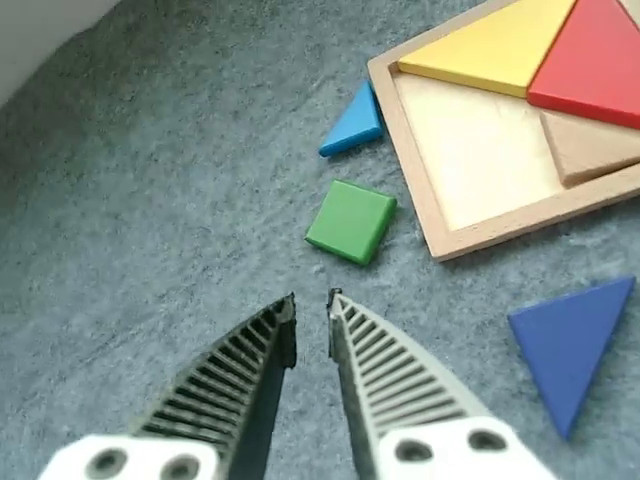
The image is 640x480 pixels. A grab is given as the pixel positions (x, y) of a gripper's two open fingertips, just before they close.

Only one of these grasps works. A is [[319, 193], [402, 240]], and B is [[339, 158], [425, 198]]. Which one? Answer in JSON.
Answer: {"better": "A", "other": "slips"}

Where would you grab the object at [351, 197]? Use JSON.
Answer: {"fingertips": [[307, 208], [407, 243]]}

